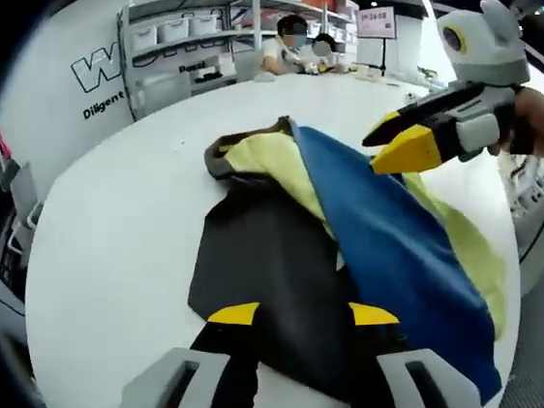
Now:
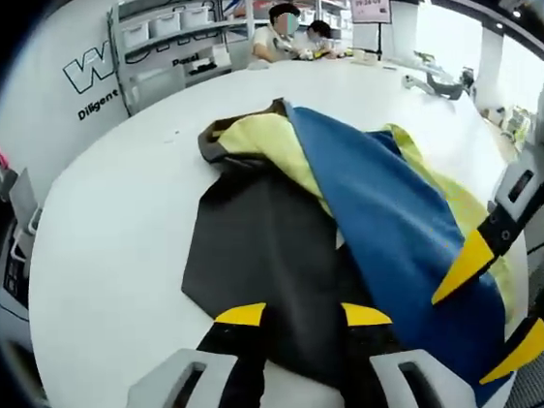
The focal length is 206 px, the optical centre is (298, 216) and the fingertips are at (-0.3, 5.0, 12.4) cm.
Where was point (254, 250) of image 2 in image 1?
[259, 269]
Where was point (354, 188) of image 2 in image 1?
[356, 211]
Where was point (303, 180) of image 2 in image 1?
[308, 203]
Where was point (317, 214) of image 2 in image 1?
[321, 237]
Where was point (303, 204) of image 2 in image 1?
[307, 226]
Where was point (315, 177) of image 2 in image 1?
[319, 201]
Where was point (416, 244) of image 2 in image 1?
[412, 266]
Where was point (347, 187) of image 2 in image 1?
[350, 210]
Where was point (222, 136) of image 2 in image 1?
[228, 152]
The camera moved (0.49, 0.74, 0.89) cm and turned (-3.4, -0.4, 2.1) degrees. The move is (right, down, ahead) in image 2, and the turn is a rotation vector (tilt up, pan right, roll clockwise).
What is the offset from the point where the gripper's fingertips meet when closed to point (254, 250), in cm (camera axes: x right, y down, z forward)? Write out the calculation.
In image 1: (259, 269)
Lens distortion: small
Without the rotation = (259, 269) rotated by (3.4, 0.4, -2.1) degrees = (263, 257)
Shift in x = 263 − 254 = 9 px, too small to triangulate
Depth ≈ 15.0 cm
Right of the camera ≈ -3.3 cm
Down from the camera ≈ 2.6 cm
Offset = (right, down, depth) − fingertips = (-3.3, 2.6, 15.0) − (-0.3, 5.0, 12.4) = (-3.0, -2.4, 2.6) cm
Between the fingers? no
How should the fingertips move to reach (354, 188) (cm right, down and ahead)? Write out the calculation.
In image 1: (356, 211)
Lens distortion: small
Without the rotation = (356, 211) rotated by (3.4, 0.4, -2.1) degrees = (357, 197)
Shift in y = 197 − 188 = 9 px, too small to triangulate
Depth ≈ 16.8 cm
Right of the camera ≈ 4.8 cm
Down from the camera ≈ -2.3 cm
Offset = (right, down, depth) − fingertips = (4.8, -2.3, 16.8) − (-0.3, 5.0, 12.4) = (5.1, -7.3, 4.4) cm
Between the fingers? no
